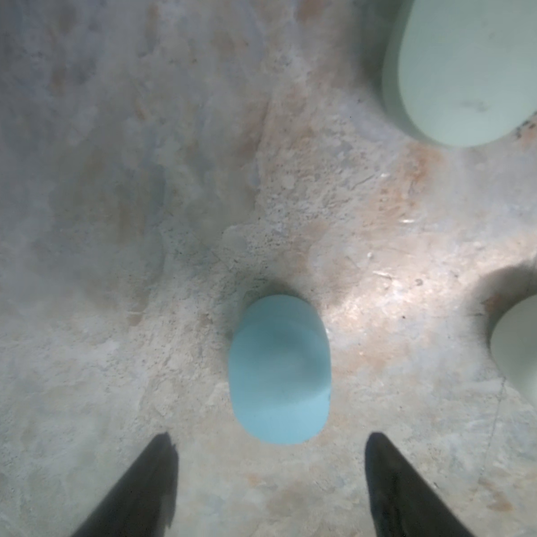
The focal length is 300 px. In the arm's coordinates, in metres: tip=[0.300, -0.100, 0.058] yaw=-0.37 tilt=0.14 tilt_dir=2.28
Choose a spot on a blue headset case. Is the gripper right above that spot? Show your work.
Blue headset case: pixel (279, 371)
Spot straight below the gripper: (276, 384)
Gap right in the image ≈ 0.002 m
Gap up in the image ≈ 0.006 m
Image right, in the arm's axes = (cos(yaw), sin(yaw)) = (cos(-0.37), sin(-0.37)) = (0.932, -0.362)
Image up, in the arm's axes = (-sin(yaw), cos(yaw)) = (0.362, 0.932)
Move = gap right * image right + gap up * image up = 0.002 * (0.932, -0.362) + 0.006 * (0.362, 0.932) = (0.004, 0.005) m
New position = tip + move = (0.300, -0.100) + (0.004, 0.005) = (0.304, -0.095) m
Length of the move = sqrt(0.004^2 + 0.005^2) = 0.006 m
Lined up (within 0.02 m)? 0.006 < 0.02, so yes
